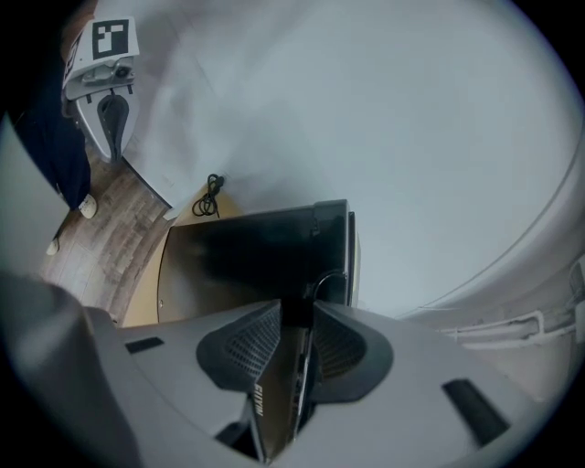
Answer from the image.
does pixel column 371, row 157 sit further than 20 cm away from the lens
Yes.
